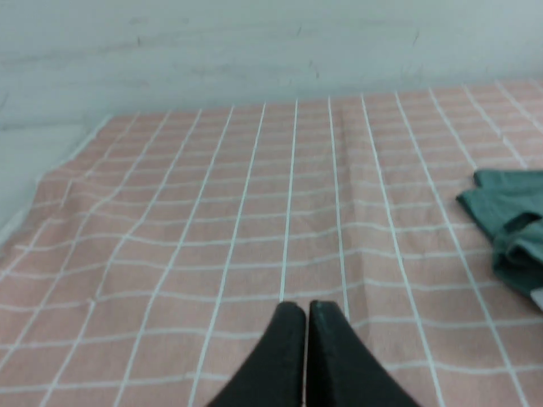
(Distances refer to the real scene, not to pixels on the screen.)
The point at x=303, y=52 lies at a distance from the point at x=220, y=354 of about 51.8cm.
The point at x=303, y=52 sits 73.6cm from the camera.
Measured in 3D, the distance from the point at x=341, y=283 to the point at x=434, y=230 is 10.4cm.
